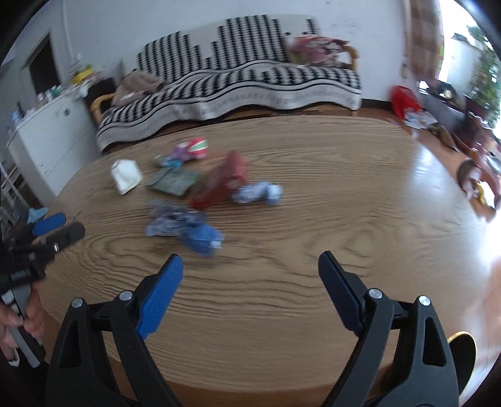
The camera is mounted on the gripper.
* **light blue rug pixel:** Not found.
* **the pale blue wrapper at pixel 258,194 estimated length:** 6.3 centimeters.
